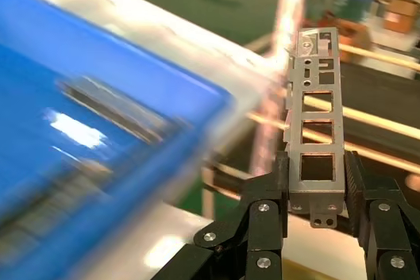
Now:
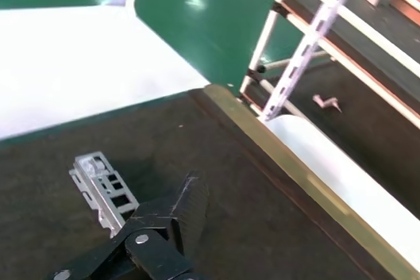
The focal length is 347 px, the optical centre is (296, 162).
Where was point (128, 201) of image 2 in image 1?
out of view
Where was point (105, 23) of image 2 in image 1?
hidden
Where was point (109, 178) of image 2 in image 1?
out of view
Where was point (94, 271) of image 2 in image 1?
on the gripper
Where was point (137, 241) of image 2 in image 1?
on the gripper
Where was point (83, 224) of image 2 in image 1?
out of view
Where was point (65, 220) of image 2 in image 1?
out of view
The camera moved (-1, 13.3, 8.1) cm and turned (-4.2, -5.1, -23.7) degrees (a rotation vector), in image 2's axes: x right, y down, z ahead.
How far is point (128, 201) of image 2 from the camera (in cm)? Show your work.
In image 1: out of view, so can't triangulate
Depth: about 35.2 cm
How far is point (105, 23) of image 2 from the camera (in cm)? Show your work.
In image 1: hidden, so can't triangulate
Depth: about 74.0 cm
